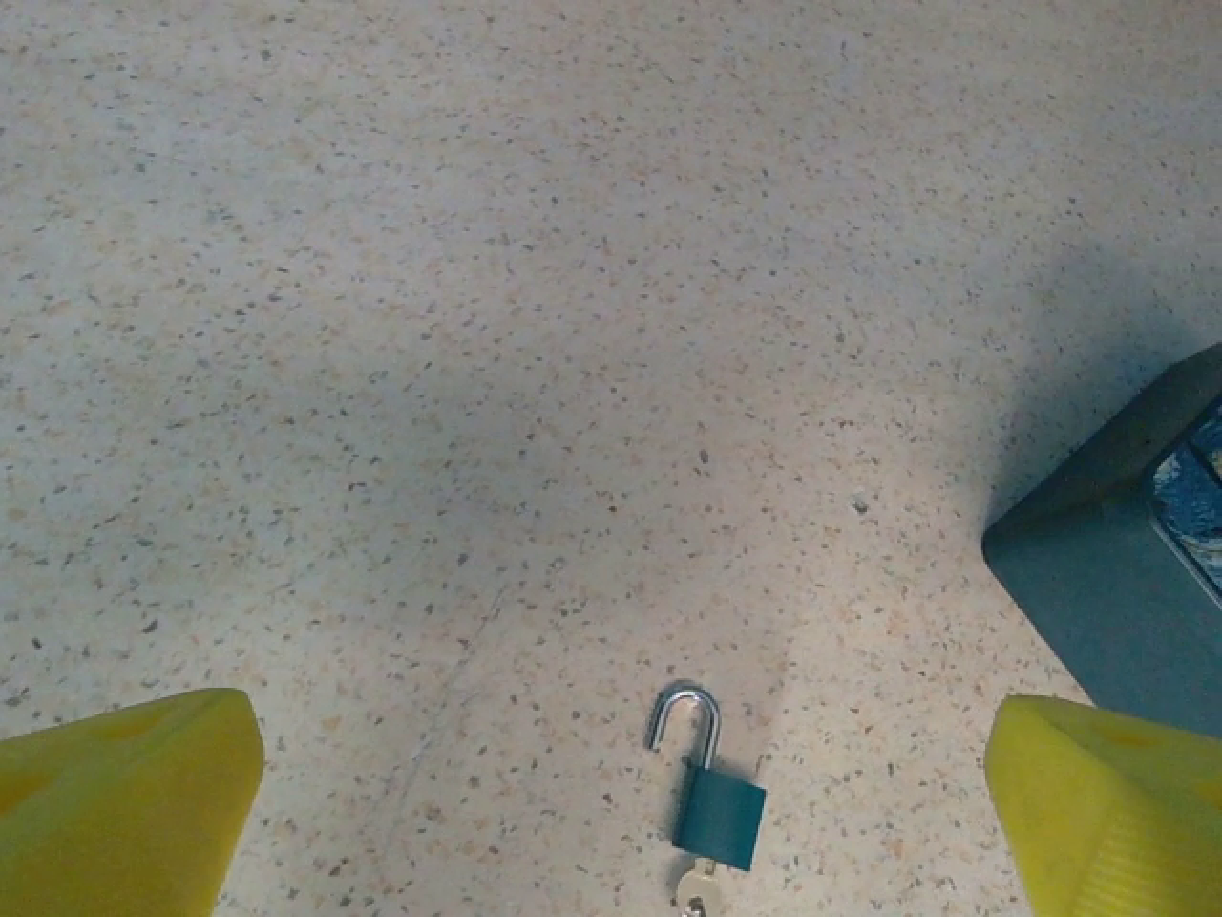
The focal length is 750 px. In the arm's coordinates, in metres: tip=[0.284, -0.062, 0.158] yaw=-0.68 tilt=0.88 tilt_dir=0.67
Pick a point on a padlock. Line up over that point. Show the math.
Padlock: at (722, 807)
Going straight down, the gripper lands at: (498, 742)
Offset right in the picture: about 0.069 m
Offset up in the picture: about -0.017 m
Picture right, in the arm's axes = (cos(yaw), sin(yaw)) = (cos(-0.68), sin(-0.68)) = (0.778, -0.629)
Picture up, in the arm's axes = (-sin(yaw), cos(yaw)) = (0.629, 0.778)
Move = offset right * picture right + offset up * picture up = 0.069 * (0.778, -0.629) + (-0.017) * (0.629, 0.778) = (0.043, -0.057) m
Target = tip + move = (0.284, -0.062) + (0.043, -0.057) = (0.327, -0.119) m
Length of the move = sqrt(0.043^2 + (-0.057)^2) = 0.071 m
Lined up already (within 0.02 m)? 0.071 >= 0.02, so no
